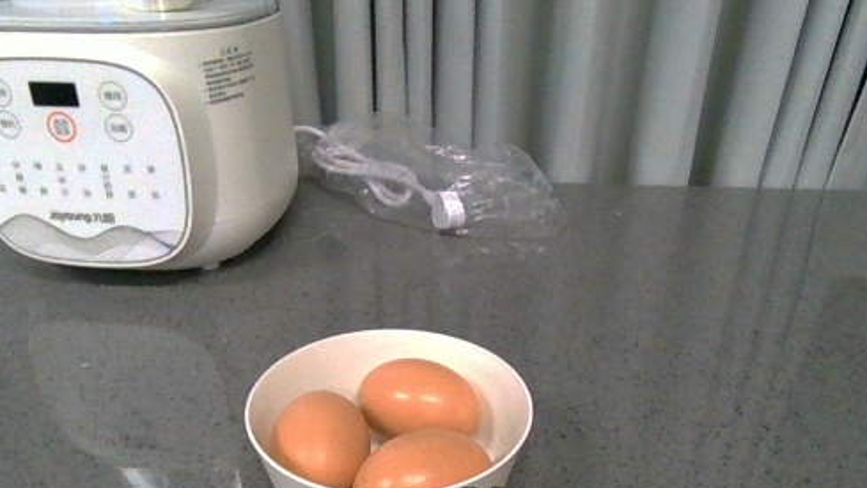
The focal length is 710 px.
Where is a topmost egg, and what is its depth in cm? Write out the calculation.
Position in the image: (408, 394)
Opposite edges: (358, 398), (475, 395)
Size in pixels = sqrt((475 - 358)**2 + (398 - 395)**2) = 117 px
True size ~ 5.4 cm
Depth = focal length * true size / size in pixels = 710 * 5.4 / 117 = 32.8 cm
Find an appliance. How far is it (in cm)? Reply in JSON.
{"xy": [121, 93], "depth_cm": 41.5}
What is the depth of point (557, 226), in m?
0.60
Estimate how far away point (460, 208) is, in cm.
57.8
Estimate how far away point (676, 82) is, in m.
0.66
